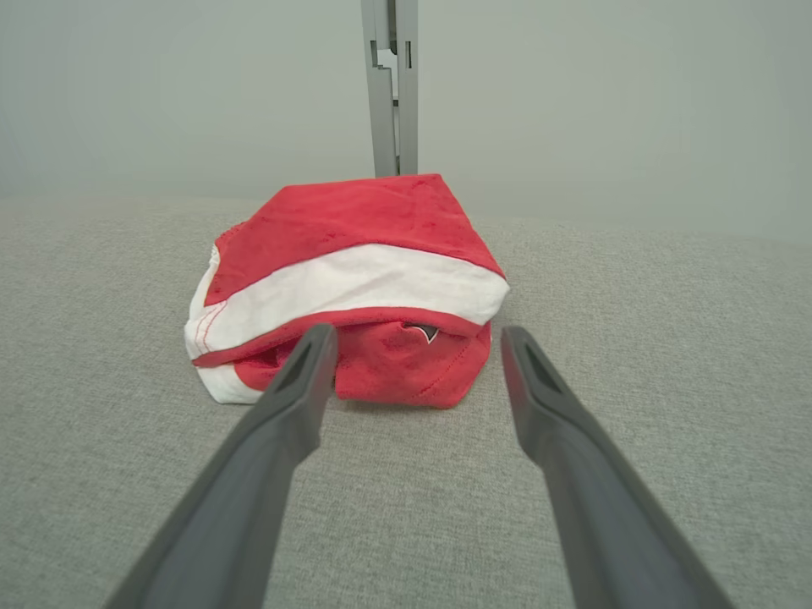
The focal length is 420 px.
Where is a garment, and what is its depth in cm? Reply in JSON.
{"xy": [353, 279], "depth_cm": 20.4}
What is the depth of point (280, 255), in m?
0.224
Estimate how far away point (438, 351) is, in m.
0.204
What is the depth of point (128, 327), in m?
0.274
